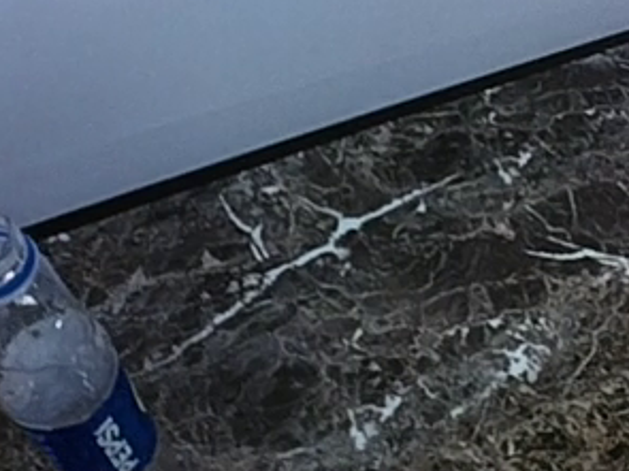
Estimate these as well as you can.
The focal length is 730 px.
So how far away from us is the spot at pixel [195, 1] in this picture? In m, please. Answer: The estimated depth of the spot at pixel [195, 1] from the camera is 0.486 meters.
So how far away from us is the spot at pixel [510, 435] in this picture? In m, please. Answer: The estimated depth of the spot at pixel [510, 435] from the camera is 0.429 meters.
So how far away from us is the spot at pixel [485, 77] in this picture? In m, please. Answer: The estimated depth of the spot at pixel [485, 77] from the camera is 0.669 meters.
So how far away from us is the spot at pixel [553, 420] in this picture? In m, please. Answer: The estimated depth of the spot at pixel [553, 420] from the camera is 0.433 meters.
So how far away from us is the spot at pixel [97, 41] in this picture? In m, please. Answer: The estimated depth of the spot at pixel [97, 41] from the camera is 0.473 meters.
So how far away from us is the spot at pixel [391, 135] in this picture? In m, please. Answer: The estimated depth of the spot at pixel [391, 135] from the camera is 0.601 meters.
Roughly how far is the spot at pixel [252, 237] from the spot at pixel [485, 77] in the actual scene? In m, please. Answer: Between the spot at pixel [252, 237] and the spot at pixel [485, 77], the distance is 0.290 meters.
